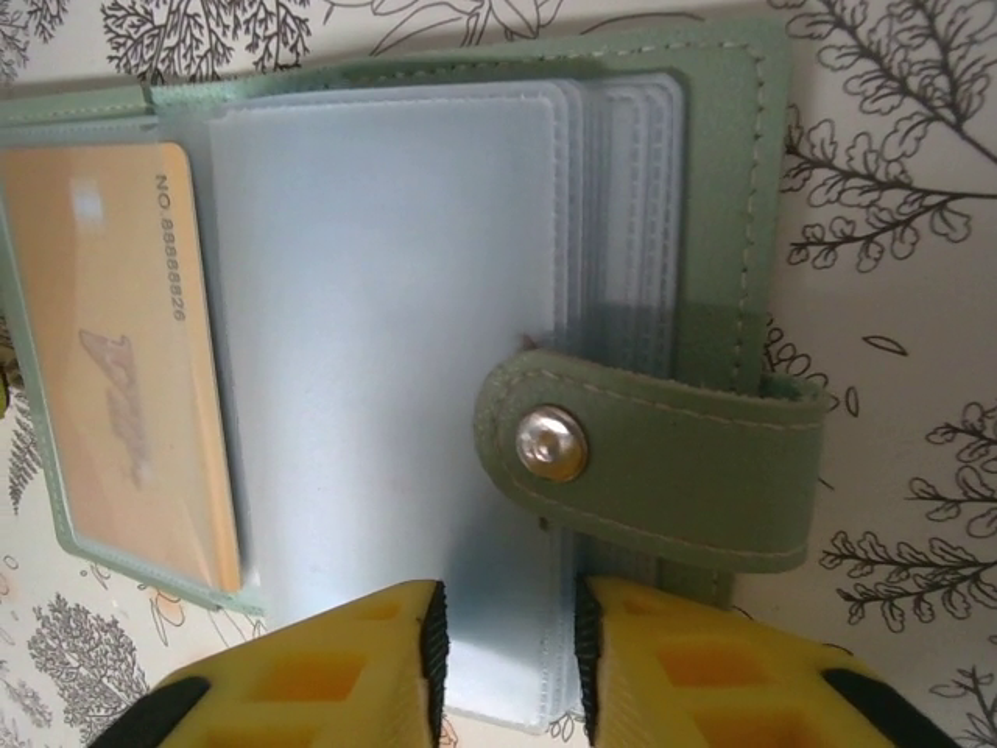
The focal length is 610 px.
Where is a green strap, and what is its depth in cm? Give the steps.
Position in the image: (697, 476)
Edge pixels: (477, 443), (816, 481)
Size in pixels = √((816 - 477)² + (481 - 443)²) = 341 px
Real size ≈ 4.0 cm
Distance from the camera = focal length × real size / size in pixels = 610 × 4.0 / 341 = 7.2 cm
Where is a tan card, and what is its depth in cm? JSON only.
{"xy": [102, 214], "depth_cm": 10.8}
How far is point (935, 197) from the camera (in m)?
0.067
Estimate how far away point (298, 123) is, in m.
0.082
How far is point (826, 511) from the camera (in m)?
0.081
